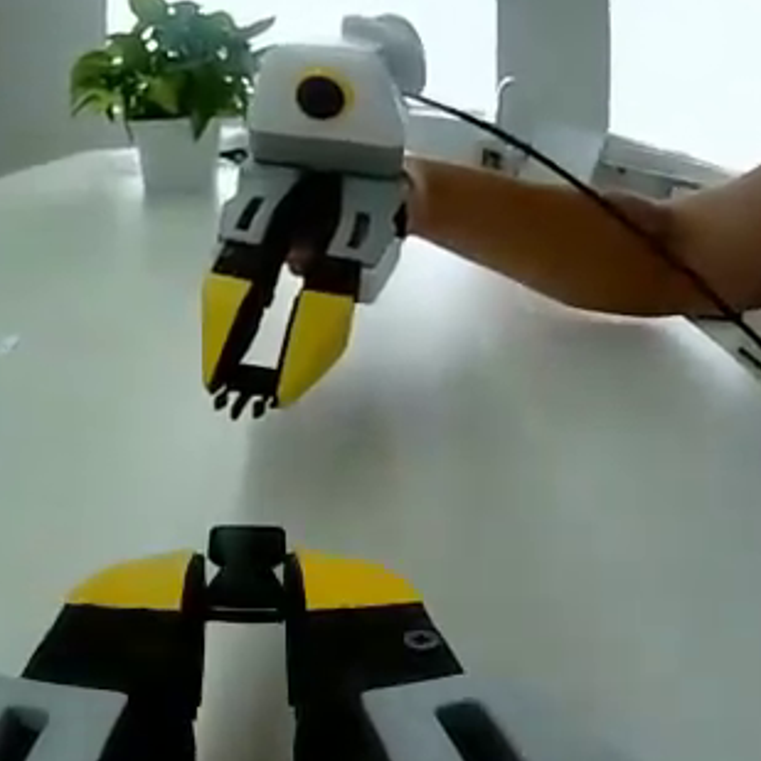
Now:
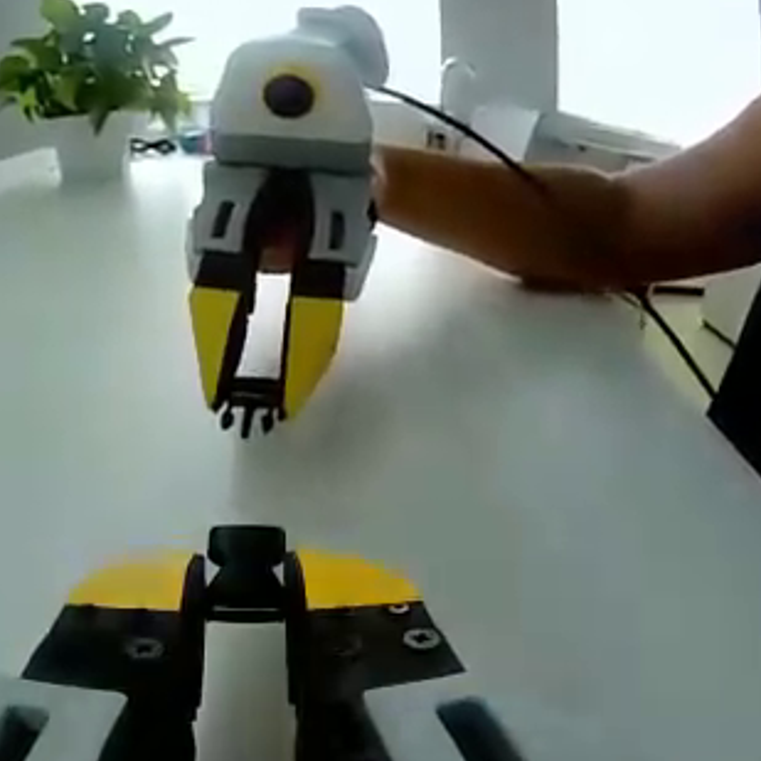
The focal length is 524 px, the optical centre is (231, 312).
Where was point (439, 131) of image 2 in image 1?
[495, 149]
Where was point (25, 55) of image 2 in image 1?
[112, 51]
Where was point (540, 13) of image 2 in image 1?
[593, 34]
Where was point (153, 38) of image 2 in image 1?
[250, 43]
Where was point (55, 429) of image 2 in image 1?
[335, 511]
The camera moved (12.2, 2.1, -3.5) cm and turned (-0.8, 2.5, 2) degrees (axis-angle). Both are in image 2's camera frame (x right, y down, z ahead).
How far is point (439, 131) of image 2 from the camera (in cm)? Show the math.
Same point in image 1: (495, 149)
Lens distortion: too large to triangulate
Depth ~ 204.2 cm
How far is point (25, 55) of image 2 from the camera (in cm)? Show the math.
Same point in image 1: (112, 51)
Lens distortion: too large to triangulate
Depth ~ 84.3 cm
